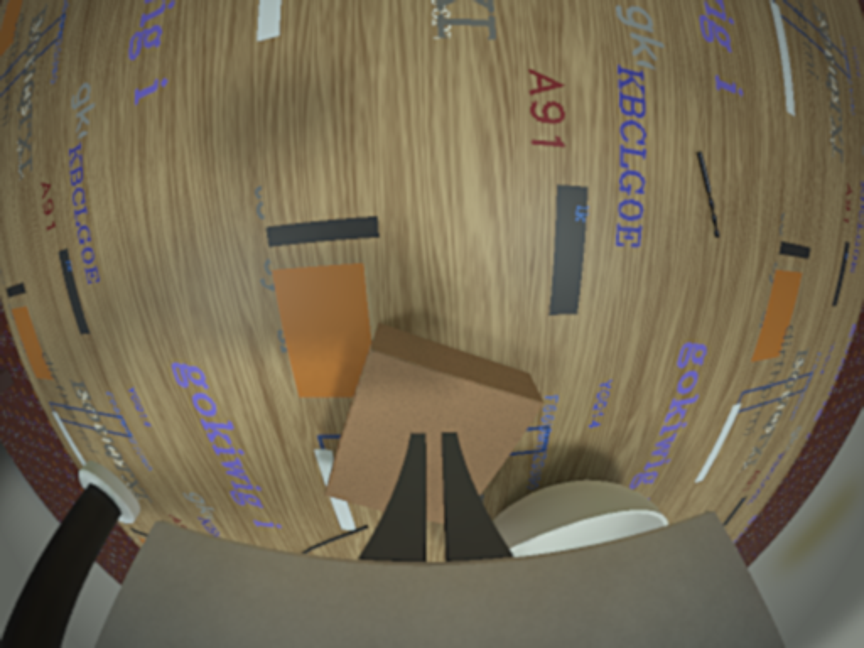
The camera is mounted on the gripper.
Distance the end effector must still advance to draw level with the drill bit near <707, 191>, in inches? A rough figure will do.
about 3 inches
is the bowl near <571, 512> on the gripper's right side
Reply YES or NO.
YES
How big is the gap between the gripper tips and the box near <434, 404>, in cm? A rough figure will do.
about 6 centimetres
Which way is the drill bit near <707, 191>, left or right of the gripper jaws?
right
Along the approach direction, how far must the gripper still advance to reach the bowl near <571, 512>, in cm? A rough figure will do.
about 3 centimetres
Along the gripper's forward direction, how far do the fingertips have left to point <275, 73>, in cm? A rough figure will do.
about 9 centimetres
